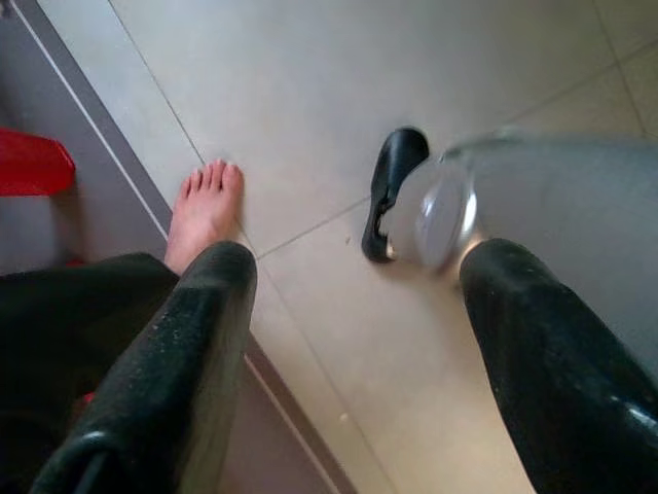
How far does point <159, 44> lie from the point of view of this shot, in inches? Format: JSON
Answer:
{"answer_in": 21.6}
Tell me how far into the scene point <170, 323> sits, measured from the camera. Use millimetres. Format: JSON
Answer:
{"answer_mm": 64}
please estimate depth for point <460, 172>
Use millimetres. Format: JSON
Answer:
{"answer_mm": 239}
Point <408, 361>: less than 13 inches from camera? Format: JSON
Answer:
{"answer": false}
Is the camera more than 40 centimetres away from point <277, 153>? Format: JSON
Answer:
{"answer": true}
